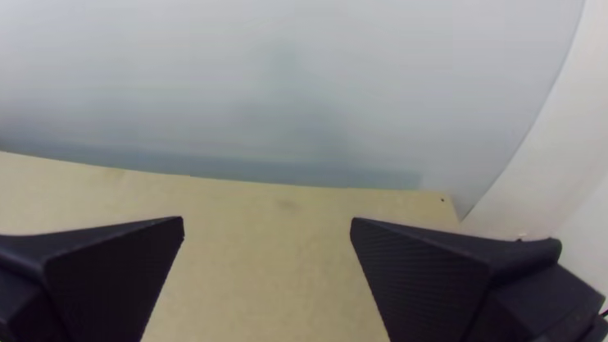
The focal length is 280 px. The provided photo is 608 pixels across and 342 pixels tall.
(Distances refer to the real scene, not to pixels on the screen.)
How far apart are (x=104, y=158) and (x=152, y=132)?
190 mm

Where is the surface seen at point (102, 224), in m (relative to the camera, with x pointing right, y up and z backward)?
(-0.305, -0.088, -0.345)

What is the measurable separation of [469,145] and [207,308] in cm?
62.3

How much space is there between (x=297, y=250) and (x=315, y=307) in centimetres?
8.6

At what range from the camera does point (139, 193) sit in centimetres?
39.7

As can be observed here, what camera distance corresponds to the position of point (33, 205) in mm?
323

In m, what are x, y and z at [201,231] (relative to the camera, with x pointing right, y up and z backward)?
(-0.145, -0.089, -0.377)

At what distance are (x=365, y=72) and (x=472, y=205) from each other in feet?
2.007

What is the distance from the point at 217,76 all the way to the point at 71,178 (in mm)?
332

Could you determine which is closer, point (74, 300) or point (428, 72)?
point (74, 300)

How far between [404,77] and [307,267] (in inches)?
13.84

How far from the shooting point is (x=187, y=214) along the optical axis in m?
0.392

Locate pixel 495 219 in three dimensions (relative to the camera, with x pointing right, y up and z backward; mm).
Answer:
(715, -188, -859)

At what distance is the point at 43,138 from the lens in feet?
1.649

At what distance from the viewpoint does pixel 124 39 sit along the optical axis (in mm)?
367

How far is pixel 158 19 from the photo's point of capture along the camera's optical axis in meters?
0.353

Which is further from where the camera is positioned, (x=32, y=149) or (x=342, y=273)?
(x=32, y=149)

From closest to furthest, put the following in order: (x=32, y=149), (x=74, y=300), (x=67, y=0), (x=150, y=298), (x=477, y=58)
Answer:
(x=74, y=300) < (x=150, y=298) < (x=67, y=0) < (x=477, y=58) < (x=32, y=149)

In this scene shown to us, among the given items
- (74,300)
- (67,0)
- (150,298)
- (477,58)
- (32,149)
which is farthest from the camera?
(32,149)

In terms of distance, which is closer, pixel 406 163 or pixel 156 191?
pixel 156 191

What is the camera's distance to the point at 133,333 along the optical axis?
63 mm

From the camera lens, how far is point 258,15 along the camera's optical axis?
369 mm

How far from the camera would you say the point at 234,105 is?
19.23 inches
